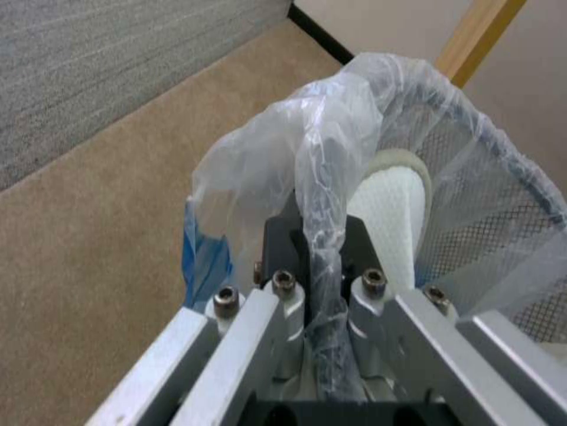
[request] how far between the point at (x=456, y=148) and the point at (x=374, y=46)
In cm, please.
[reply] 103.0
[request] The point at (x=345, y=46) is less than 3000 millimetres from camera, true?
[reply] Yes
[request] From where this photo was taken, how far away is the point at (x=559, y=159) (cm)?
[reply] 97.8
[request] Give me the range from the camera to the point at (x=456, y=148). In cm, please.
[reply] 18.6
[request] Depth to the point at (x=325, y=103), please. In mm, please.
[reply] 120
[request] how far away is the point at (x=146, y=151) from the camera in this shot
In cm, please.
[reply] 59.3
